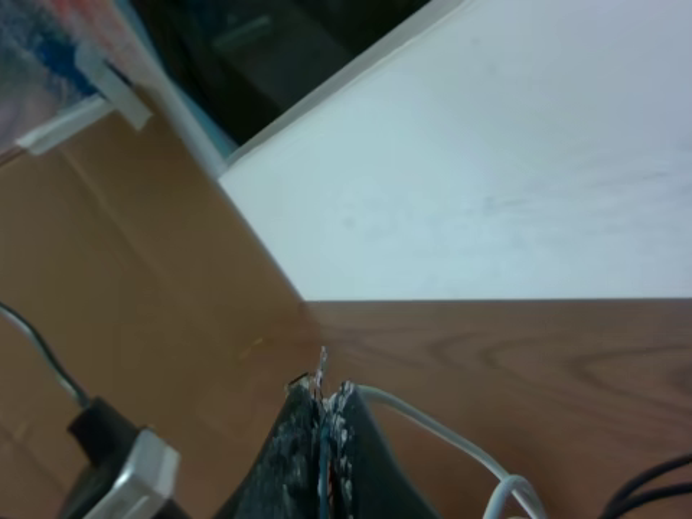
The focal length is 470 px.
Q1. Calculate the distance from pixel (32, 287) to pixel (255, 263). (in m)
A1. about 0.44 meters

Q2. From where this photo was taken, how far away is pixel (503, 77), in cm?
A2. about 46 centimeters

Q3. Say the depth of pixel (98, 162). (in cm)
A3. about 90 centimeters

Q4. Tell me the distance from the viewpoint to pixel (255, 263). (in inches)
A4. about 42 inches

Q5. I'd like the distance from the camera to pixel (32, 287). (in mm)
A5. about 818 millimeters

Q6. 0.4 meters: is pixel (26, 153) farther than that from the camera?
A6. yes

